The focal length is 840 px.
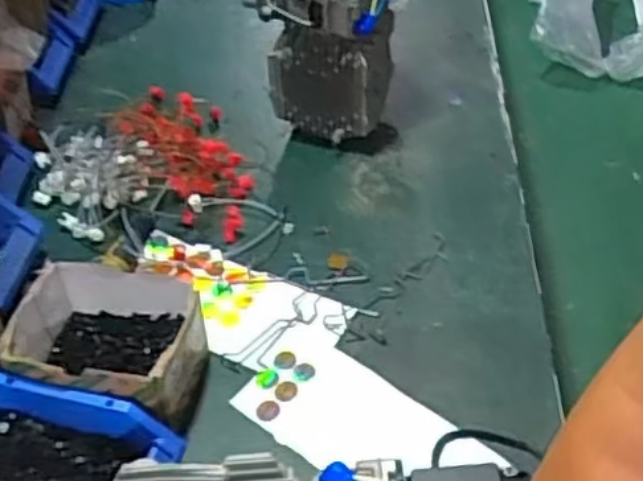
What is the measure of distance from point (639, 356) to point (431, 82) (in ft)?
2.697

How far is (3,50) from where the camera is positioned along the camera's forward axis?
94.1 centimetres

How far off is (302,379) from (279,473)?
25.9 cm

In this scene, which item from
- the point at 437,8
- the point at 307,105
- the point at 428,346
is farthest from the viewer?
the point at 437,8

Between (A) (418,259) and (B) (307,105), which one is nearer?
(A) (418,259)

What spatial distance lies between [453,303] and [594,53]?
1.709 meters

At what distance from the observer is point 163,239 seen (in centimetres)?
93.1

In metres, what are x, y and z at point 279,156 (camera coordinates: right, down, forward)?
(-0.051, -0.106, 1.059)

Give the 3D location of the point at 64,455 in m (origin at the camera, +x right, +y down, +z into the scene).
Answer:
(-0.218, 0.183, 0.743)

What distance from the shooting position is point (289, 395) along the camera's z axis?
794mm

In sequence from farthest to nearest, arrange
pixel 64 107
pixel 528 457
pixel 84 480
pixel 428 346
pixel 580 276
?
pixel 580 276 > pixel 64 107 > pixel 428 346 > pixel 84 480 > pixel 528 457

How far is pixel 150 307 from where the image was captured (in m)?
0.819

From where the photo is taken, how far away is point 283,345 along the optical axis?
835mm

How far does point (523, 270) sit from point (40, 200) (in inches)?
21.61

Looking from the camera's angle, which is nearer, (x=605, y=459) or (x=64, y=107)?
(x=605, y=459)

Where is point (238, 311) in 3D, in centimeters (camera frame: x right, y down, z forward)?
(-8.3, 7.2, 86.6)

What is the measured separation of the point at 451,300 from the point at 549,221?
109.6cm

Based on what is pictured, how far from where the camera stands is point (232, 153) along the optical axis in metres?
1.001

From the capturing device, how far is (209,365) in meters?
0.825

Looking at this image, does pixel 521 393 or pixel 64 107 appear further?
pixel 64 107

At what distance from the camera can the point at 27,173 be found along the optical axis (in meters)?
1.041

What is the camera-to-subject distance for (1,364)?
29.01 inches

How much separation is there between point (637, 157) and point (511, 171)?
3.721 ft
